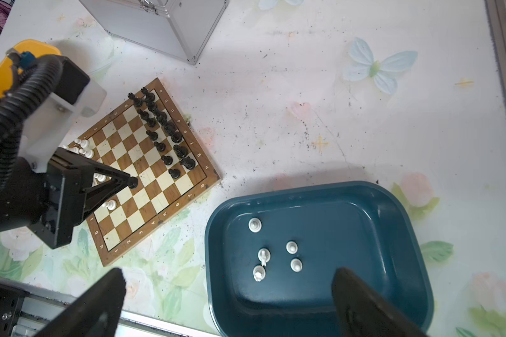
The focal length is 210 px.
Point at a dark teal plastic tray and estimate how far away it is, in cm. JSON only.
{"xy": [347, 223], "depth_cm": 30.9}
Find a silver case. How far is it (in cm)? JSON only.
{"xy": [172, 27], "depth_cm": 35.4}
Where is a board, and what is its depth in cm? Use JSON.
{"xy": [123, 147], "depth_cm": 40.5}
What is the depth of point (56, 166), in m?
0.183
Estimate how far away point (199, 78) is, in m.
0.428
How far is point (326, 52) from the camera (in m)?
0.387
